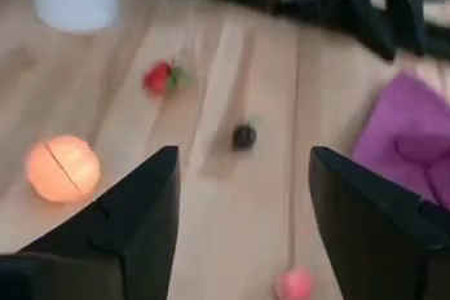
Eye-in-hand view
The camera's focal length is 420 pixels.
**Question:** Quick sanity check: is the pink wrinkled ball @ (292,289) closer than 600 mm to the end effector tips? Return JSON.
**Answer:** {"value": true}

